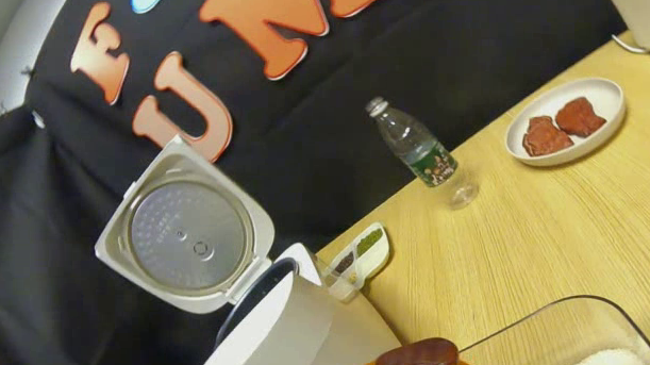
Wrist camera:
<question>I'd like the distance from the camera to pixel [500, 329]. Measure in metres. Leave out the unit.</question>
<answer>0.253</answer>
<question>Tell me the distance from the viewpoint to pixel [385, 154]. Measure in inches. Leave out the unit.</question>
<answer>30.8</answer>
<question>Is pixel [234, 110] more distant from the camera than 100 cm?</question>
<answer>No</answer>
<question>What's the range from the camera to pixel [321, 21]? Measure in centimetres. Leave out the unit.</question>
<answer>64.9</answer>
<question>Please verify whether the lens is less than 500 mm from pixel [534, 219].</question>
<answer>Yes</answer>
